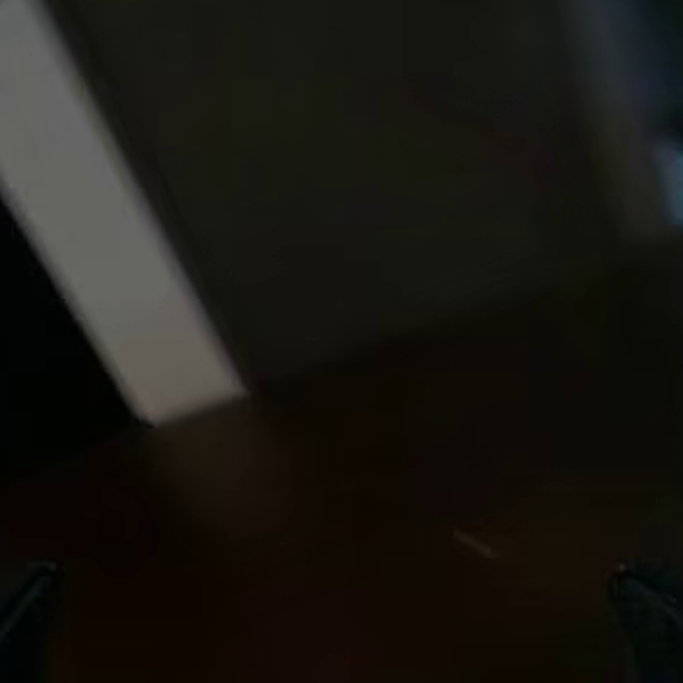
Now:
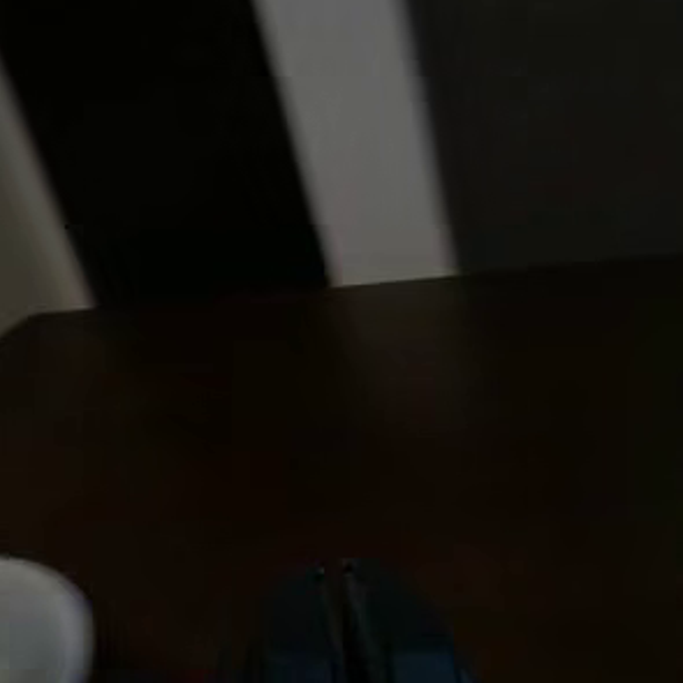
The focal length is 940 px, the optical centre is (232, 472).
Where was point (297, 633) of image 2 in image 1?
on the gripper
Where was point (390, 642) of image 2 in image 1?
on the gripper
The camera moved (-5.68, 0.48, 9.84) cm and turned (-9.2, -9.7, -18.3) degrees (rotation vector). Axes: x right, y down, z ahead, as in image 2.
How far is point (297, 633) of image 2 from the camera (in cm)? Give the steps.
In image 1: it moves with the camera, so can't triangulate
Depth ≈ 8.5 cm
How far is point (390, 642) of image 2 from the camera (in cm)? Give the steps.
In image 1: it moves with the camera, so can't triangulate
Depth ≈ 8.3 cm
